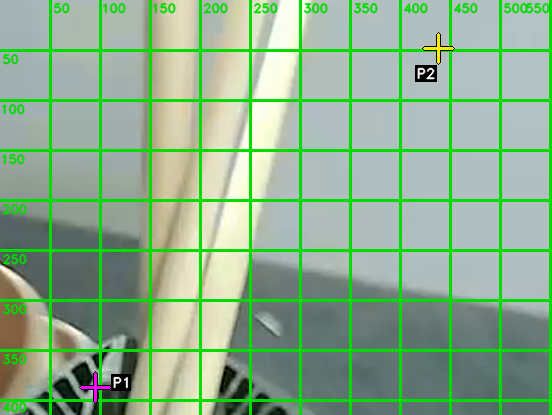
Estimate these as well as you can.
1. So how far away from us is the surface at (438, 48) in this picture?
401 mm
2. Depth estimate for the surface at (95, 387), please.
109 mm
